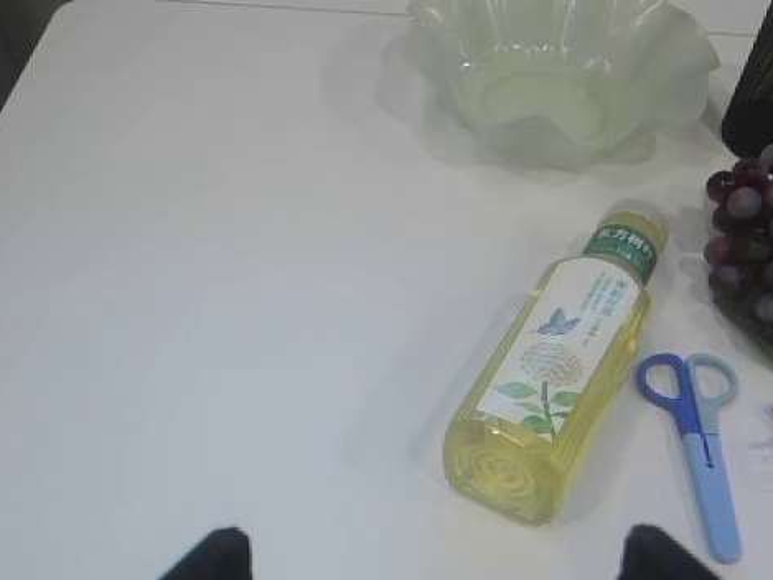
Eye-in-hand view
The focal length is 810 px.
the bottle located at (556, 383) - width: 6.1cm
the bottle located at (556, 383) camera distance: 36.8cm
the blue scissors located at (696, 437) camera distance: 42.0cm
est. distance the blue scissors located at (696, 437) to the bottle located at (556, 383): 10.0cm
